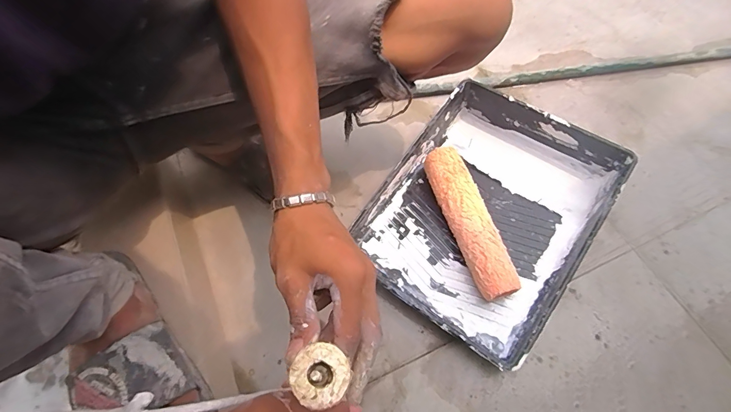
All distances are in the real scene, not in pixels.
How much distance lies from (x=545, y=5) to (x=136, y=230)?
874 millimetres

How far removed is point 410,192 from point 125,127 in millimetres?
388

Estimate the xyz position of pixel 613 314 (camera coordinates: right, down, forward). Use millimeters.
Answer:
(338, 147, 523)

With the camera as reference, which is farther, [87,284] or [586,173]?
[586,173]

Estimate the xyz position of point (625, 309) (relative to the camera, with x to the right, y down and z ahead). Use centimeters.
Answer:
(35.5, 14.1, 52.5)

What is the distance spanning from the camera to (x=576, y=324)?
1.707 ft

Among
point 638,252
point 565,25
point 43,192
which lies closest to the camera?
point 43,192

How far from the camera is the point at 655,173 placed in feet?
2.002

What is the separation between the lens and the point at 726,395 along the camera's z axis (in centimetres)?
47.1

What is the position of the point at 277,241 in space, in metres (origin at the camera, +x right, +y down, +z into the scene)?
(-0.069, 0.028, 0.300)

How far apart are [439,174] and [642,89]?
0.444 metres

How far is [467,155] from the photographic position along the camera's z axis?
0.643 meters

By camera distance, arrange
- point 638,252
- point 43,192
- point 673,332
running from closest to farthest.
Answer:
point 43,192, point 673,332, point 638,252

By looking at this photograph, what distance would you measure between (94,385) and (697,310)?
2.409 feet

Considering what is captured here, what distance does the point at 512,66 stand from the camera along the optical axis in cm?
73.1

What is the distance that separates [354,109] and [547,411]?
1.437ft

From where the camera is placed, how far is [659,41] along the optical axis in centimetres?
73.8

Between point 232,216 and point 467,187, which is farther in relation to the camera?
point 232,216

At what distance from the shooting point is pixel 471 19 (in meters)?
0.373

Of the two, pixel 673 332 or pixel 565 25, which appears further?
pixel 565 25

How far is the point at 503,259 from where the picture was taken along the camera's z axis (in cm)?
49.4

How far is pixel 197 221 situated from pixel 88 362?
0.906ft

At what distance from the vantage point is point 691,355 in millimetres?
494
